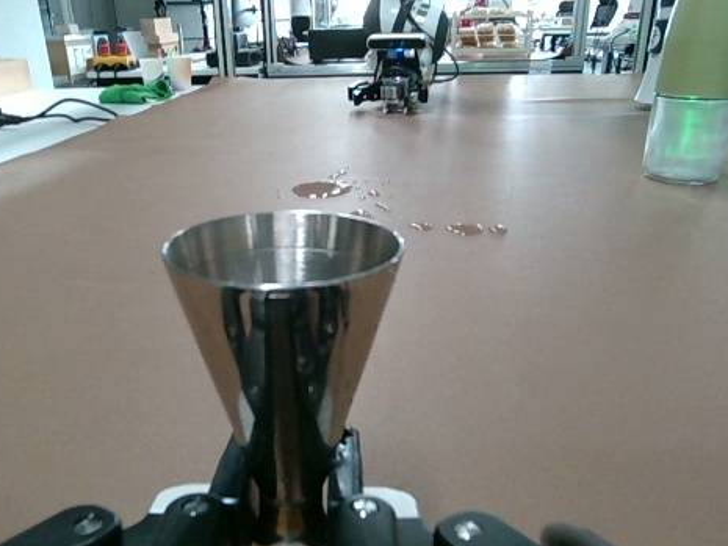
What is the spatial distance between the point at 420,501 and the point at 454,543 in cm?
11.9

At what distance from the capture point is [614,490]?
228 mm

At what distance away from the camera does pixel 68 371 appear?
0.981 feet

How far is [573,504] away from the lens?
222mm

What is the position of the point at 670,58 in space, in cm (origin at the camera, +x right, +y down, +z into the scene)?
(29.9, -21.0, 59.9)

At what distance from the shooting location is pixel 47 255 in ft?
1.465

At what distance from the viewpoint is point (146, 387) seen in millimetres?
287

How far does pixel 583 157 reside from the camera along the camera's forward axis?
74.3 cm

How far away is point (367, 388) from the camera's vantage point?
0.944ft

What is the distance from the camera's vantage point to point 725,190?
0.599m

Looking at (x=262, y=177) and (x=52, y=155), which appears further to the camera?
(x=52, y=155)

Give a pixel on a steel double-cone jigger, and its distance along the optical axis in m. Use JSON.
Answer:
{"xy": [282, 294], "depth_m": 0.096}

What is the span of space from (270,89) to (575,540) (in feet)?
4.931

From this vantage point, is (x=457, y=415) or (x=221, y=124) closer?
(x=457, y=415)

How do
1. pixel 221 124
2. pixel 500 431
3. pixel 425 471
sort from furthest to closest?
pixel 221 124
pixel 500 431
pixel 425 471

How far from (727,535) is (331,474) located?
15.4cm

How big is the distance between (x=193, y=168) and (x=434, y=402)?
53.1cm

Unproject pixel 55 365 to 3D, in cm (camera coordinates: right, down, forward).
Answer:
(-15.9, 4.8, 30.5)
